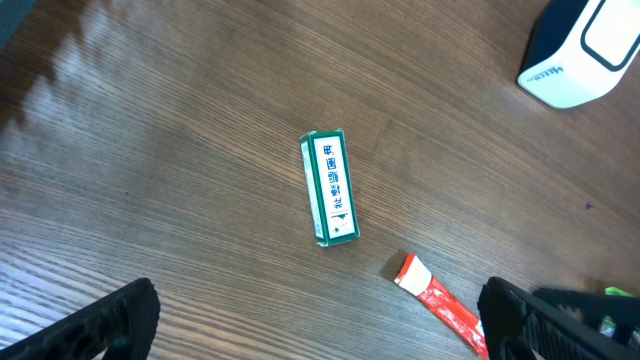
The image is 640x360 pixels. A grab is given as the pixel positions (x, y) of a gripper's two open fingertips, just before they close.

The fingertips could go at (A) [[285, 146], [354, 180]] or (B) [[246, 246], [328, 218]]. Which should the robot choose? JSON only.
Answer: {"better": "A", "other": "finger_hits_object"}

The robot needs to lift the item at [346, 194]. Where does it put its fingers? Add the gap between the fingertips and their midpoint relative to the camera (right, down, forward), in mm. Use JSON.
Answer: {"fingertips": [[295, 192], [352, 182]], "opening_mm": 54, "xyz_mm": [3, 6, 292]}

